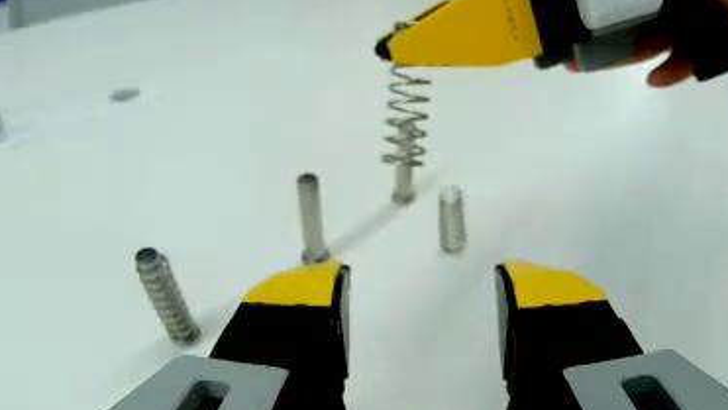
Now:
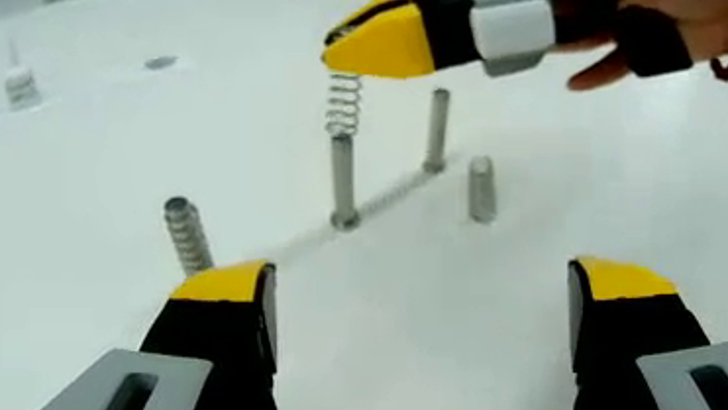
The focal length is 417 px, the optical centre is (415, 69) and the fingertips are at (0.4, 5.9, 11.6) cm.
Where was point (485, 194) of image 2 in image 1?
[456, 225]
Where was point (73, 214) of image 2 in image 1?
[48, 260]
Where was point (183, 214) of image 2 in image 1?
[154, 265]
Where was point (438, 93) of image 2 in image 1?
[407, 122]
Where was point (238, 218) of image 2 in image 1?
[210, 262]
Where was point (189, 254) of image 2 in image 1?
[163, 302]
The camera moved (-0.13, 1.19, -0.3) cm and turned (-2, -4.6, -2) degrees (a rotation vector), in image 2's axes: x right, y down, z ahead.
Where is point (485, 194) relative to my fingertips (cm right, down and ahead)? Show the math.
Same point in image 1: (456, 225)
Lens distortion: too large to triangulate
Depth by eye ≈ 24.7 cm
Right of the camera ≈ 4.4 cm
Down from the camera ≈ 7.8 cm
From the fingertips = (right, down, depth) - fingertips = (4.4, 7.8, 24.7) - (0.4, 5.9, 11.6) = (4.0, 1.9, 13.1) cm
Is that point where the fingertips would close? no
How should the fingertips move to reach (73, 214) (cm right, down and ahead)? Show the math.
Same point in image 1: (48, 260)
Lens distortion: too large to triangulate
Depth by eye ≈ 18.8 cm
Right of the camera ≈ -21.9 cm
Down from the camera ≈ 9.4 cm
From the fingertips = (right, down, depth) - fingertips = (-21.9, 9.4, 18.8) - (0.4, 5.9, 11.6) = (-22.3, 3.5, 7.2) cm
Is that point where the fingertips would close? no
